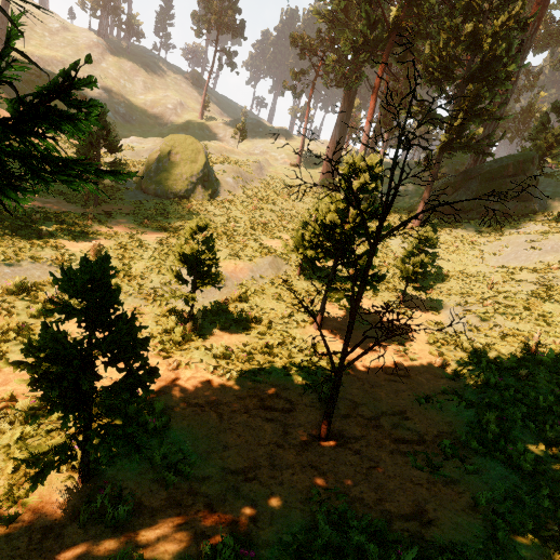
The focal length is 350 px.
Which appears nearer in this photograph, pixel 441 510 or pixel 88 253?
pixel 441 510

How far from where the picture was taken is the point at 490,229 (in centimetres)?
2696

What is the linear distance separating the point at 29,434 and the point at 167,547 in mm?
3493

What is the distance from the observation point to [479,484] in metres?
6.28

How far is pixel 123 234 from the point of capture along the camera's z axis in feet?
59.2

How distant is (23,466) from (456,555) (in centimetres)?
676

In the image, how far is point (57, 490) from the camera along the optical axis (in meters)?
5.26

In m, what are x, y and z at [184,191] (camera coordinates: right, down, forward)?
(-7.10, -6.51, 26.54)

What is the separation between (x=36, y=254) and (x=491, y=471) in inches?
632

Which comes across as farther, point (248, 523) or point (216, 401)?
point (216, 401)

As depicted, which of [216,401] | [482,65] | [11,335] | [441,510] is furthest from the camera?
[482,65]

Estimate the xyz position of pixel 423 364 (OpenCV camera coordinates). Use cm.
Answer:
(470, 280, 1102)

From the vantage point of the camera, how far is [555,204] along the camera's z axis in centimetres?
3134

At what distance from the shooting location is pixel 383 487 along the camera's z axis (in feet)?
20.0

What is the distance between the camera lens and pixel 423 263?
15012mm

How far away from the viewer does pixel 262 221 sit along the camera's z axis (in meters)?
25.2

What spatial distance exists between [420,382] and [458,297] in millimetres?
9267

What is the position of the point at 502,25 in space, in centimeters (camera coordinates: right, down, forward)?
(1486, -1690, 2346)

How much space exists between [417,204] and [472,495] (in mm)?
31512

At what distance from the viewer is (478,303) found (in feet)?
51.2

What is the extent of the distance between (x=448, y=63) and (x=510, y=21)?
397 centimetres

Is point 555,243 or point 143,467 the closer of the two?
point 143,467

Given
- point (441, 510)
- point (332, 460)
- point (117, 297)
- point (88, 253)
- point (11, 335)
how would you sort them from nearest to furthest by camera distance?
1. point (117, 297)
2. point (441, 510)
3. point (332, 460)
4. point (11, 335)
5. point (88, 253)
